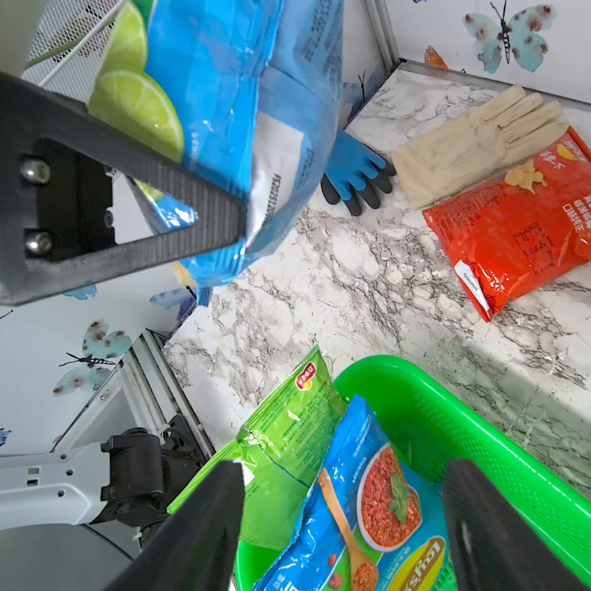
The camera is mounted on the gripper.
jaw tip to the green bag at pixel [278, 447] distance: 19.5 centimetres.
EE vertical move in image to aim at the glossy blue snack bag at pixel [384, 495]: Down.
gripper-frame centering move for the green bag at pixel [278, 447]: Left: 4.6 centimetres / down: 14.0 centimetres.
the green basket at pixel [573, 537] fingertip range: 32.4 centimetres.
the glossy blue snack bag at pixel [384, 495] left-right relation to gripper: Right.
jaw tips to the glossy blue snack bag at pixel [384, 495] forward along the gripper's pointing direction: 9.2 centimetres.
